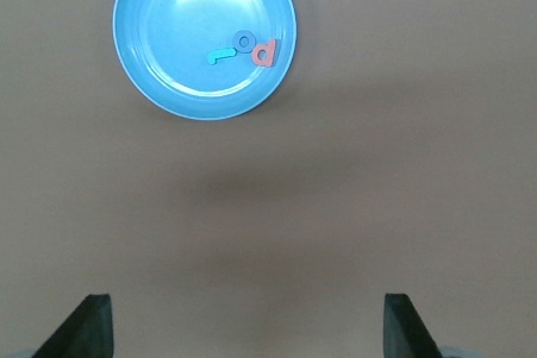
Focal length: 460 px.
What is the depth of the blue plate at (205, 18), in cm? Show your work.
Real span ≈ 19.7 cm
Edges: (113, 27), (295, 27)
Span in the image = 295 − 113 = 182 px
Depth = focal length × real span / span in the image = 460 × 19.7 / 182 = 49.8 cm
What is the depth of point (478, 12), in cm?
52.5
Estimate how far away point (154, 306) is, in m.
0.61
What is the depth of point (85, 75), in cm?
53.2
